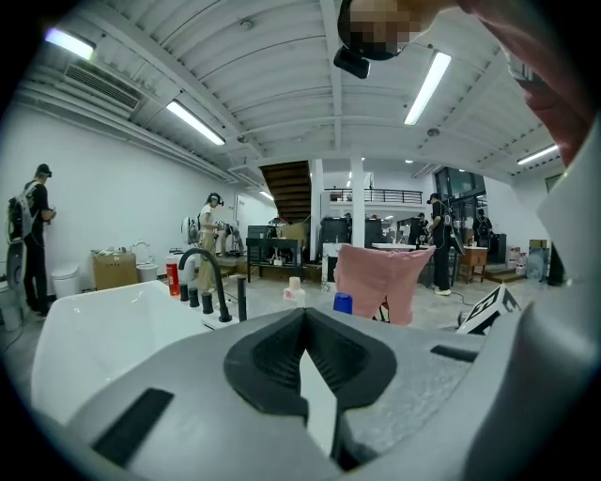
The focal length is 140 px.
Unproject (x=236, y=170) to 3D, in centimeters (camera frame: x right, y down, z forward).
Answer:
(-177.1, -178.2, 340.2)

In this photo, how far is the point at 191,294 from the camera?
529 mm

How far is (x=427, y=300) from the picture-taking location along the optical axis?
166.6 cm

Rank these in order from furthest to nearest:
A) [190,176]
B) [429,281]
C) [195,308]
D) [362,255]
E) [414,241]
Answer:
[414,241] > [190,176] > [429,281] > [362,255] > [195,308]

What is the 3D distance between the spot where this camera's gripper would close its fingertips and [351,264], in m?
0.75

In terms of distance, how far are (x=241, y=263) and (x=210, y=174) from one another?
2.51 metres

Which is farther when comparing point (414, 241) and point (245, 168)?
point (245, 168)

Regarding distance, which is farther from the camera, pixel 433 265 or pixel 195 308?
pixel 433 265

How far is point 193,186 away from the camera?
2.83 metres

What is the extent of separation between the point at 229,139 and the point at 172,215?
196.8 centimetres

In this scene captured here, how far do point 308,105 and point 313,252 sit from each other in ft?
8.81

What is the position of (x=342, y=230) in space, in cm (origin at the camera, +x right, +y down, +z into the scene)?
(82.7, -12.6, 285.0)

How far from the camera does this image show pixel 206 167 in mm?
2742

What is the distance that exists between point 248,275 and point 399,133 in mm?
3984

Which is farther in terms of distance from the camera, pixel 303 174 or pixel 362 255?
pixel 303 174

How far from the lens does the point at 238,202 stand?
14.765ft

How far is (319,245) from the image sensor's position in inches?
123.53

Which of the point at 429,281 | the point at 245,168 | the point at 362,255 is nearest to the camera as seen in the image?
the point at 362,255

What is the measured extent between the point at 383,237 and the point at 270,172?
321.5cm

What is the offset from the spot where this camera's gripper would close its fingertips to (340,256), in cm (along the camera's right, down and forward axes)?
(22.2, 6.8, 71.8)

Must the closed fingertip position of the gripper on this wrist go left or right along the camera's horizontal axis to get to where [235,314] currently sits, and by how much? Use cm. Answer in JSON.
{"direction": "left", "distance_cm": 79.0}

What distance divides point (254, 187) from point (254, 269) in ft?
9.66

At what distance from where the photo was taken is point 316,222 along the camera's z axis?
10.553 ft

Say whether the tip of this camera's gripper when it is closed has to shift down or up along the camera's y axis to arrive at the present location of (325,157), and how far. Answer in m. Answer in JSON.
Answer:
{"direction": "up", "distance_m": 1.798}

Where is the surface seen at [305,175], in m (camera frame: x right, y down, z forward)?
(0.093, -1.628, 3.564)

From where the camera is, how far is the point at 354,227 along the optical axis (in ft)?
8.46

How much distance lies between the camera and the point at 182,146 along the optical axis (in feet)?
7.31
